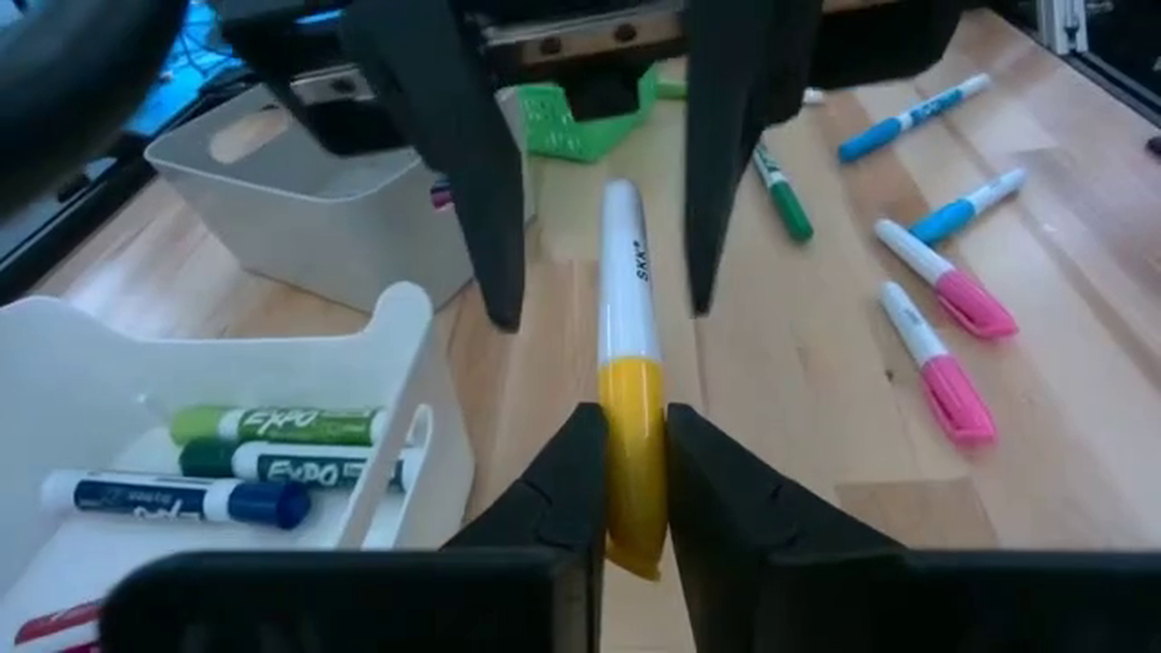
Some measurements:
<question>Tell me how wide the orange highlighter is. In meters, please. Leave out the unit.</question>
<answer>0.011</answer>
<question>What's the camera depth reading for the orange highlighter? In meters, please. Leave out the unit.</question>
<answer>0.109</answer>
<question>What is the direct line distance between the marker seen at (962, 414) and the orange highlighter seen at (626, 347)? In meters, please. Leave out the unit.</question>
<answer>0.169</answer>
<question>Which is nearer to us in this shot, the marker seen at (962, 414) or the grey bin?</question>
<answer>marker</answer>
